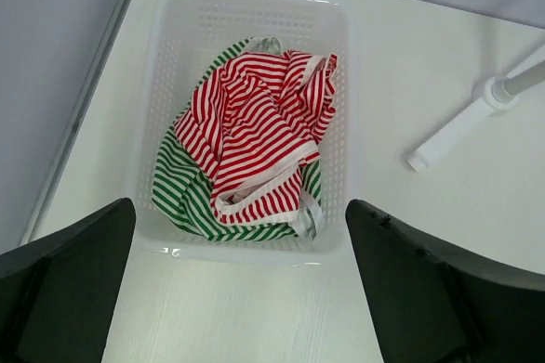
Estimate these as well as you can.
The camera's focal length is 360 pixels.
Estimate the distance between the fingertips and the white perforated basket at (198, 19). 17.2 inches
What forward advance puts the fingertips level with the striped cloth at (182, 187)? 6.6 inches
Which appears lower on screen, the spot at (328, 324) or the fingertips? the spot at (328, 324)
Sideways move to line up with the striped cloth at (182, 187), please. left: 3.0 inches
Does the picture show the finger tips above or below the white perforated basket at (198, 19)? below
